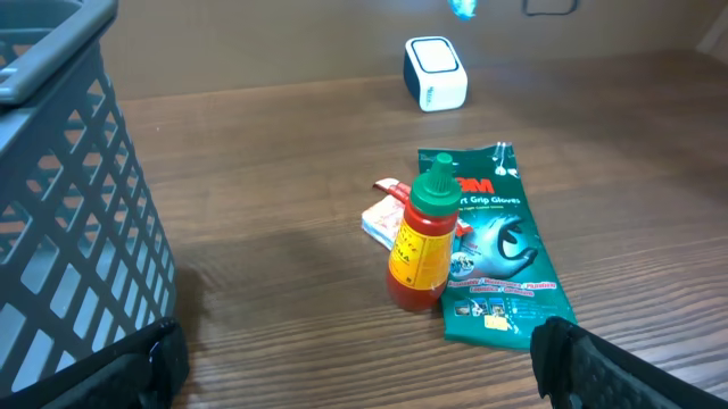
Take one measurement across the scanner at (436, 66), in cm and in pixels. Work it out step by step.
Actual span ≈ 13.8 cm
Opposite edges: (436, 36), (436, 110)
Span in the image = 110 - 36 = 74 px
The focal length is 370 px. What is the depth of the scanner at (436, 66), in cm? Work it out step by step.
Depth = focal length * actual span / span in the image = 370 * 13.8 / 74 = 69.0 cm
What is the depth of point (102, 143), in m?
0.239
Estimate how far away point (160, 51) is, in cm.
63.1
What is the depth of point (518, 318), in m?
0.361
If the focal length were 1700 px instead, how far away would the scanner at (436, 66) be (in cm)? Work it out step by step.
Depth = focal length * actual span / span in the image = 1700 * 13.8 / 74 = 317.0 cm
